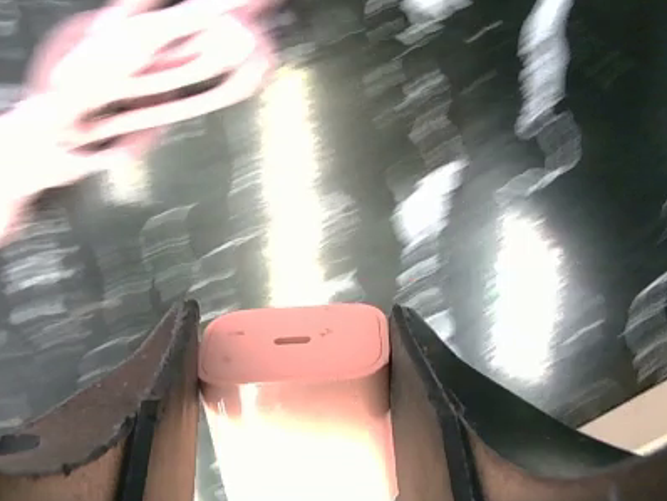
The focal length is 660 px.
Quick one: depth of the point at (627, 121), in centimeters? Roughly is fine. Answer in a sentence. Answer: From where the picture was taken, the point at (627, 121) is about 21 centimeters away.
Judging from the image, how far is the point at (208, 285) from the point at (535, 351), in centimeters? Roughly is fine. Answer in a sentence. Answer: The actual distance between the point at (208, 285) and the point at (535, 351) is close to 14 centimeters.
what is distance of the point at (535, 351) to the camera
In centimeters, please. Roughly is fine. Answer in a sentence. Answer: The distance between the lens and the point at (535, 351) is 26 centimeters.
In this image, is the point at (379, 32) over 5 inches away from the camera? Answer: Yes
